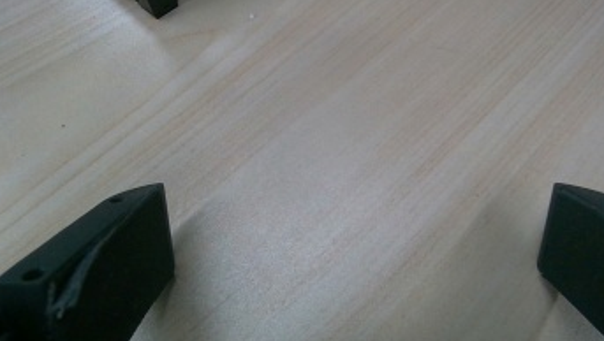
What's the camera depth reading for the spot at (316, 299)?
12.3 centimeters
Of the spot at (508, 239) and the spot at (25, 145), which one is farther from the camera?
the spot at (25, 145)
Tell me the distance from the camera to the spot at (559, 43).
16.4 centimeters
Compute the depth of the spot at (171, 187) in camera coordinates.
14.5 centimeters
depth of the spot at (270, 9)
18.5 centimeters
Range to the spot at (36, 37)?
18.5 centimeters
